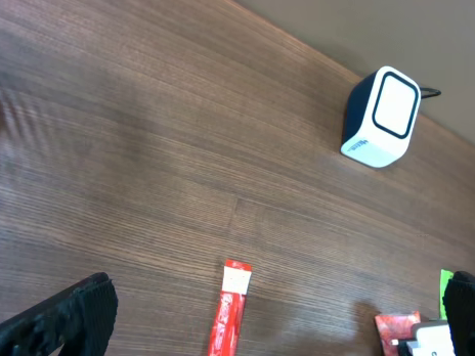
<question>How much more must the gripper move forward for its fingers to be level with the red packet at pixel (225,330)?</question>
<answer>~165 mm</answer>
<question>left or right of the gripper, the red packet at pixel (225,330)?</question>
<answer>left</answer>
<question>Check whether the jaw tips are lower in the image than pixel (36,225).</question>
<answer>yes</answer>
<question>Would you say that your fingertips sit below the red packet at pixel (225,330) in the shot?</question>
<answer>no</answer>
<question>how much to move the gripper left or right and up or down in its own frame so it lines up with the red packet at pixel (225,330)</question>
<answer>left: 58 mm, down: 226 mm</answer>
